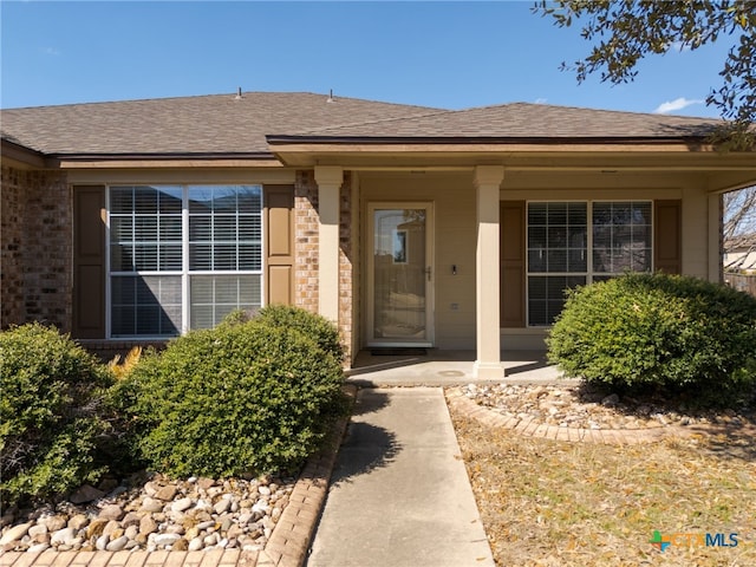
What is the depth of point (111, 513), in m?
2.957
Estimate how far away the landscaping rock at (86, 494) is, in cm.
309.0
